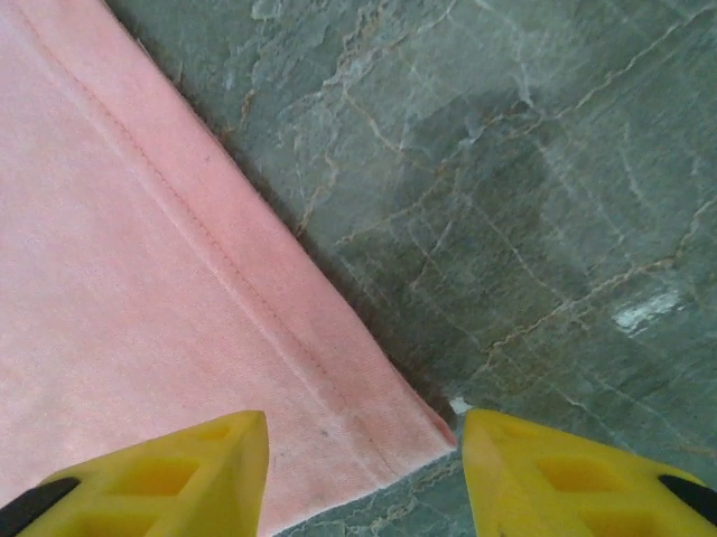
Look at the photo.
If you measured straight from the point at (437, 478) to the point at (646, 348) with a ruler, what would you get, in cm? No need to be exact. Answer in JSON.
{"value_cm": 6}

Work out how far the point at (24, 48) is from the camera's viewpoint. (in cm) No need to be exact. Answer in JSON.
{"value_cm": 11}

For the point at (646, 348) and the point at (435, 498), whose distance to the camera is larger? Answer in JSON.
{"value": "point at (435, 498)"}

